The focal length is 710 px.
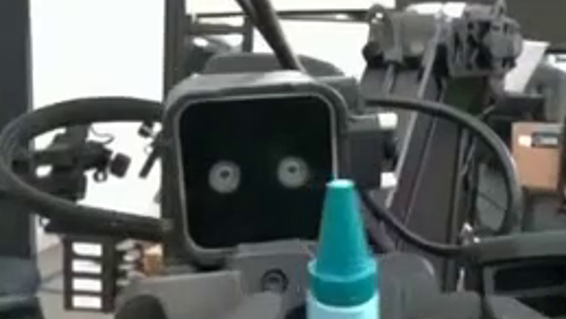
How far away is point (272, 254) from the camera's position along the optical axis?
182 millimetres

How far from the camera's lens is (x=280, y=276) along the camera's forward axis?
0.18 m

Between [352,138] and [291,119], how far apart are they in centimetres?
1.9

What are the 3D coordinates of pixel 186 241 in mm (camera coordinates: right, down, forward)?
(-25, 22, 190)

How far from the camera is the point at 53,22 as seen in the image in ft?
10.90

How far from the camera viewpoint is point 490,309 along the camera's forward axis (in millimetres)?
99

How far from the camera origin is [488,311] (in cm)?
9.9

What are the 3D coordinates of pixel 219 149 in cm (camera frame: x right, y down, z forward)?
(-1.6, -0.2, 19.0)

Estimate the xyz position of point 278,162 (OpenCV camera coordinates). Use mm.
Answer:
(-1, 1, 193)

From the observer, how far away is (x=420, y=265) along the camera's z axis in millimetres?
166

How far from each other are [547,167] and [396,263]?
3.62m

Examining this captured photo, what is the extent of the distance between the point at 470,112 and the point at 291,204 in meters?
0.31

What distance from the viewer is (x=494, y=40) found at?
0.46 metres

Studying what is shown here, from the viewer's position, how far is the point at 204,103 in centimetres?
18.7

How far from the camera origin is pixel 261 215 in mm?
195
